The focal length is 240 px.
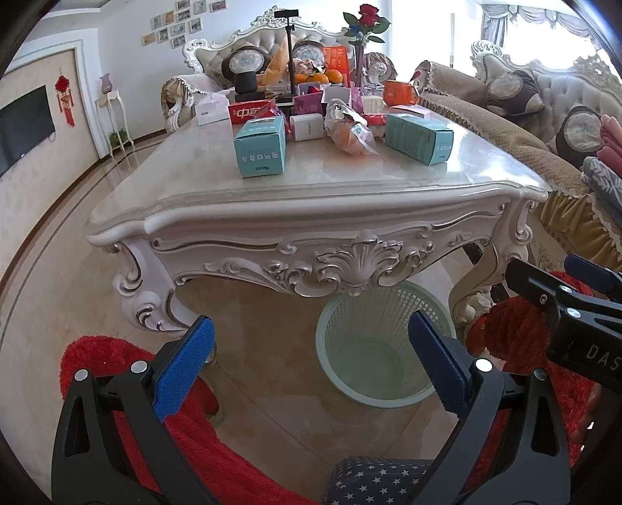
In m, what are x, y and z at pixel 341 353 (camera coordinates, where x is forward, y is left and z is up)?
(0.549, -0.077, -0.249)

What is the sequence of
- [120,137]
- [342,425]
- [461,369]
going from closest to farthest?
[461,369] < [342,425] < [120,137]

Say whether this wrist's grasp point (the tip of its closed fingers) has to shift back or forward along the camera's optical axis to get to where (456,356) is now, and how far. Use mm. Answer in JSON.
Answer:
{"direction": "back", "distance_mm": 57}

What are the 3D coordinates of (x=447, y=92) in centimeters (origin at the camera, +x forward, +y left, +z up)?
(111.7, -89.9, 105.1)

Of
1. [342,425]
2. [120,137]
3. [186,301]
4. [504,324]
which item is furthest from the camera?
[120,137]

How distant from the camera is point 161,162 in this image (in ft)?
1.06

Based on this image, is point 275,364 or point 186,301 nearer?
point 275,364

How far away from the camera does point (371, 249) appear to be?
308 mm

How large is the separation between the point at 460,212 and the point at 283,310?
521 mm

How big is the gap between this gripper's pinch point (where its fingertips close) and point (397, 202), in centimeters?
15.8

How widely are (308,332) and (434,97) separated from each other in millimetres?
1438

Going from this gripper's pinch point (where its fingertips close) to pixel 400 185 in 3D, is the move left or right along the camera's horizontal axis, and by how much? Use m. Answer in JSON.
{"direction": "right", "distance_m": 0.094}

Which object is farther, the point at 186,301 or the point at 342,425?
the point at 186,301

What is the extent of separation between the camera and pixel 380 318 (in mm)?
511

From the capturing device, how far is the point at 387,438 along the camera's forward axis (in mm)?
401

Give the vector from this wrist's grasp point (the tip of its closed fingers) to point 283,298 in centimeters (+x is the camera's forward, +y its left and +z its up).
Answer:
(56.1, 8.0, -10.2)

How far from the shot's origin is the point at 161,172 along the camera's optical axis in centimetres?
28.9

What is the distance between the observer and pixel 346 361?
54.0cm

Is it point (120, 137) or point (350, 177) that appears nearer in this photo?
point (350, 177)

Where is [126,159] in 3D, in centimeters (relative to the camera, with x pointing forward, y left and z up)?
(227.5, 243.5, 123.0)

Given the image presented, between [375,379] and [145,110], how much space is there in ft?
12.02

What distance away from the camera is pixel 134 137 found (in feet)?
7.94

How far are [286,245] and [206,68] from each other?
221.6 centimetres

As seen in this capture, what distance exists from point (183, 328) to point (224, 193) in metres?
0.31

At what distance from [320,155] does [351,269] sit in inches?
6.21

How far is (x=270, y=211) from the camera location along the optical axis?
0.23 meters

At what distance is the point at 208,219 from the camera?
23.2 centimetres
